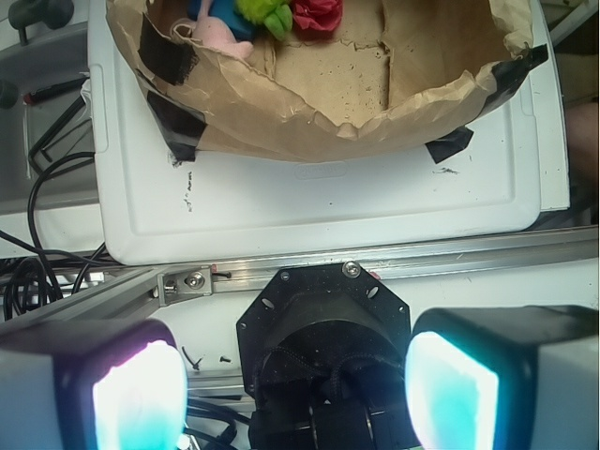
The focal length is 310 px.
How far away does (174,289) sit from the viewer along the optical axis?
0.276m

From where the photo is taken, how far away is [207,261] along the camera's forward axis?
0.284 meters

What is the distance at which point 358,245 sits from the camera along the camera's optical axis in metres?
0.283

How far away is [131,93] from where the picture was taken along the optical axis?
0.289 meters

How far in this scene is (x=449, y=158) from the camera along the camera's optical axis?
28.7 centimetres

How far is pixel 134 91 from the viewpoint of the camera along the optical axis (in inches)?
11.39

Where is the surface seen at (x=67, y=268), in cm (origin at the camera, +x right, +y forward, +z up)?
(-21.7, 29.6, -3.9)

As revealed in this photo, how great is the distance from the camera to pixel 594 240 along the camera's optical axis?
0.937 ft

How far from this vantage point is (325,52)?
27.7 cm

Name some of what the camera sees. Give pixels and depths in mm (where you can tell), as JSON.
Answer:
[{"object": "white tray", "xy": [308, 207]}, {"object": "aluminium rail", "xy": [393, 262], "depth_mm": 284}]

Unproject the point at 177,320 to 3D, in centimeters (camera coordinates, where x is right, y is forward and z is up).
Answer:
(-10.1, 28.7, -8.5)

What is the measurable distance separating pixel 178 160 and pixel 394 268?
0.734 ft
